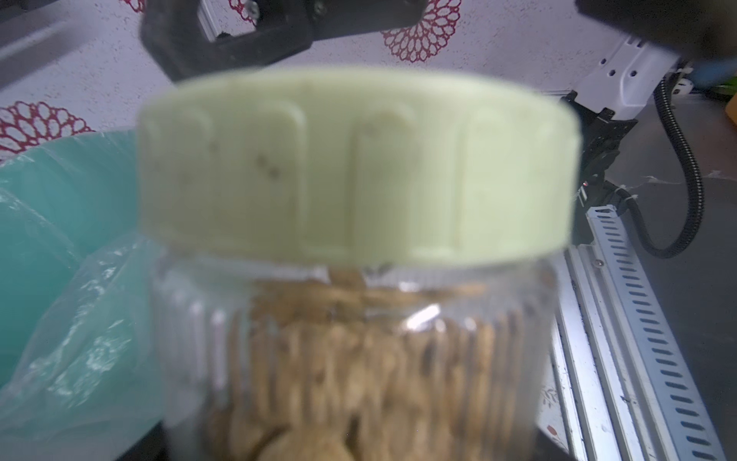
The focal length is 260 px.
1. What is the true 3D distance from pixel (96, 215) to pixel (541, 48), in centimetres? Roughly is fine. Return JSON.
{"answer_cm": 82}
2. What's the distance to pixel (623, 128) from the camera position, in centimetres? Roughly is fine. Return JSON.
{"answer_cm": 32}
3. For this image, determine the depth of pixel (591, 187). (in centimetres) Roughly is fine. Return JSON.
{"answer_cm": 39}
4. Which has more distance from the camera: pixel (96, 215) or pixel (596, 252)? Return JSON.
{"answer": "pixel (596, 252)"}
5. Pixel (107, 113) or pixel (582, 83), farther from camera? Return JSON.
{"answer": "pixel (107, 113)"}
